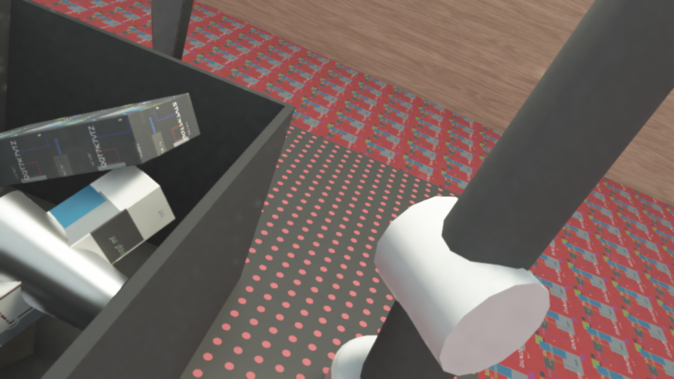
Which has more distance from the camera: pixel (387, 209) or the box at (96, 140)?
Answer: Pixel (387, 209).
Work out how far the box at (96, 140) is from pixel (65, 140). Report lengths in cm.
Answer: Roughly 2.7 cm.
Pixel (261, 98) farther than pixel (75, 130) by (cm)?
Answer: Roughly 12.3 cm.
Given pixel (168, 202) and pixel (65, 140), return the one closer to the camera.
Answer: Pixel (65, 140).
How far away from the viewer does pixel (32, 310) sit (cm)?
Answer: Roughly 40.2 cm.
